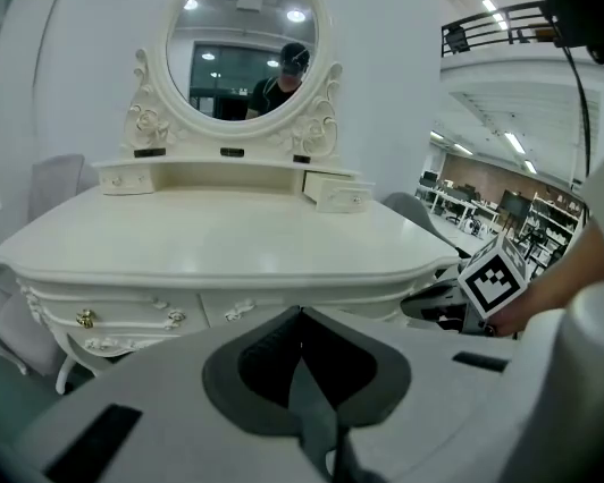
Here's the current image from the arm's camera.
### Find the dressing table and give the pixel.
216,245

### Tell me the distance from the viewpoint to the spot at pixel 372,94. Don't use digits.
Forty-five centimetres.

